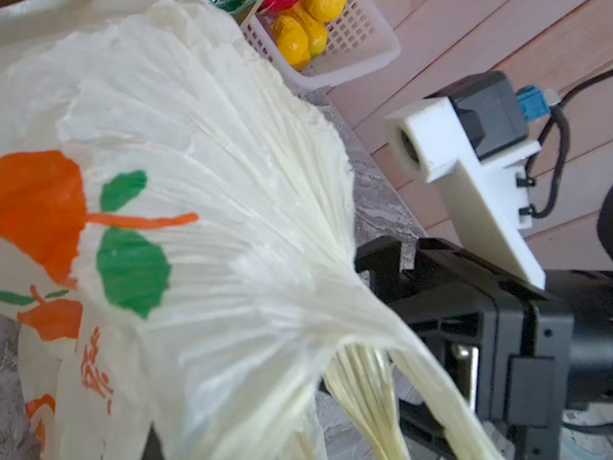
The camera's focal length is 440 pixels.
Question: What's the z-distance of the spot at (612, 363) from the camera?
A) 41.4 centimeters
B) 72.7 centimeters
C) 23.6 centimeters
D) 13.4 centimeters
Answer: C

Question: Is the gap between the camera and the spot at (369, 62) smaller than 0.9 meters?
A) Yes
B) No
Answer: A

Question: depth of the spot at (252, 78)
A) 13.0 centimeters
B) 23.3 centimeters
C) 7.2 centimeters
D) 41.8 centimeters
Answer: A

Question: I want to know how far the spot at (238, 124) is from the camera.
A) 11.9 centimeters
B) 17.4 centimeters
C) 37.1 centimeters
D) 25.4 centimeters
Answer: A

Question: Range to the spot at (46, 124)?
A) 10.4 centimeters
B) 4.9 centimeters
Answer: A

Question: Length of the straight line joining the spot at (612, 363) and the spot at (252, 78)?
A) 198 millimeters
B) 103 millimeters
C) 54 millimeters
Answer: A

